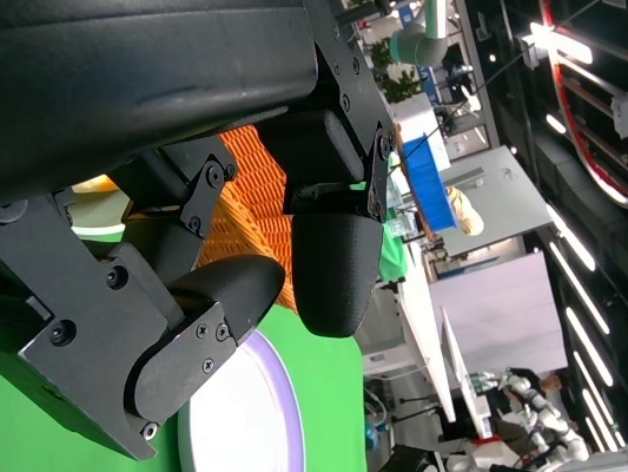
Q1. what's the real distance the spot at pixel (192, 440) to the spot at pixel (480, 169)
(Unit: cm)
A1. roughly 146.3 centimetres

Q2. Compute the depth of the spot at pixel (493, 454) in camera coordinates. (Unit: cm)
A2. roughly 262.7 centimetres

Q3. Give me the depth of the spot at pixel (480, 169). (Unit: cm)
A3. roughly 160.0 centimetres

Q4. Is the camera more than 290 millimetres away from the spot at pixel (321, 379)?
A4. yes

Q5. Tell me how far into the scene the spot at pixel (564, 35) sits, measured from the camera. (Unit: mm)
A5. roughly 4438 millimetres

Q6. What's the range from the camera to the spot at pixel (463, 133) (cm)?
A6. roughly 502.8 centimetres

